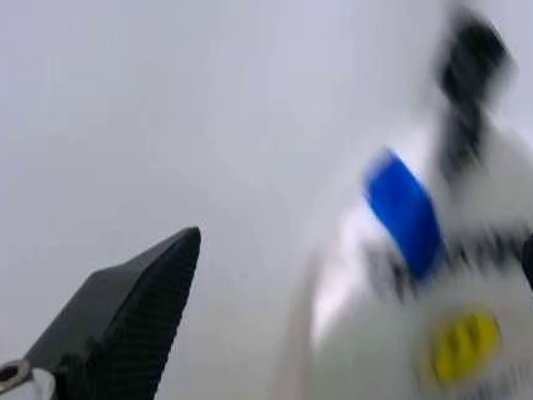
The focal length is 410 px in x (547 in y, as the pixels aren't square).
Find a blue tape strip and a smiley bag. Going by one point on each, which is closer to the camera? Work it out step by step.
Blue tape strip: at (400, 201), depth ~ 40.0 cm
Smiley bag: at (436, 370), depth ~ 44.4 cm
Compare the depths: 40.0 < 44.4
Closer to the camera: blue tape strip
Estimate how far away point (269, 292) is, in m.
0.410
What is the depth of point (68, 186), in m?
0.341
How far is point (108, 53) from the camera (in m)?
0.333
